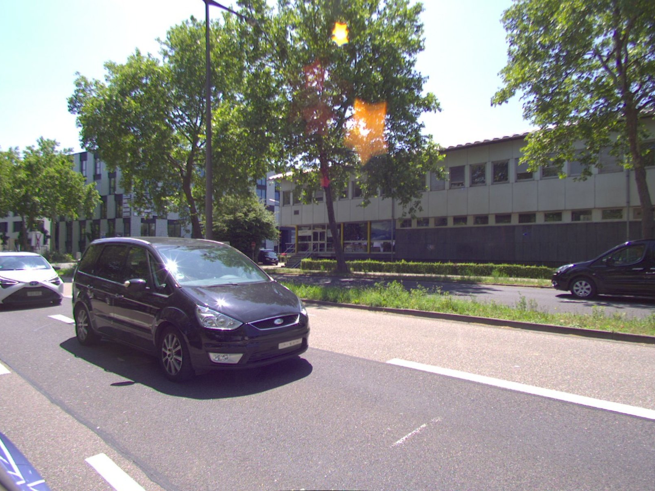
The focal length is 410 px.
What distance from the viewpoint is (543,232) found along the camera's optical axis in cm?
2547

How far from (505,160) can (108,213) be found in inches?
2417

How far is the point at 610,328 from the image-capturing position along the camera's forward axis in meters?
6.98

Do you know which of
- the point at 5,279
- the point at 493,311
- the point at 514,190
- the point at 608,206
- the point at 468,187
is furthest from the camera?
the point at 468,187

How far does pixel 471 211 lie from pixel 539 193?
14.3 ft

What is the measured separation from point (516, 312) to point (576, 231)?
1912cm

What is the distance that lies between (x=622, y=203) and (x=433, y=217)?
11311 mm

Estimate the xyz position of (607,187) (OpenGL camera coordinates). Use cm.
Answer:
(1567, 315, -2282)

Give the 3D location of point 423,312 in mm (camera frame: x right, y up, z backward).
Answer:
(2125, -1447, -9050)

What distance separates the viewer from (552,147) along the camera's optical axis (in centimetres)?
1753

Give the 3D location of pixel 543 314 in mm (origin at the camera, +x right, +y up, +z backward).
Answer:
(4309, -1330, -8147)

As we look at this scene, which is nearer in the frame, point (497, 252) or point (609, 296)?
point (609, 296)

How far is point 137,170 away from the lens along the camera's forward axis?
1218 inches

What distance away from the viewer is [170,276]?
22.1 feet

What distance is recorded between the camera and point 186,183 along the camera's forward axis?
3113 centimetres

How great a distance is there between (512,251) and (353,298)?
19556mm

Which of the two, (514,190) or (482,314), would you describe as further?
(514,190)

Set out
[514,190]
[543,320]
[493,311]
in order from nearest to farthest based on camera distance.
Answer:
[543,320] < [493,311] < [514,190]

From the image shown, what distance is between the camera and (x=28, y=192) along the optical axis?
5289cm

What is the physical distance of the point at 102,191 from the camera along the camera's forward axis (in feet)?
220

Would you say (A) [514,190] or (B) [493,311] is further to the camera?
(A) [514,190]

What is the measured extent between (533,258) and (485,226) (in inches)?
144

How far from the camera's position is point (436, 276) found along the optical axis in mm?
20346
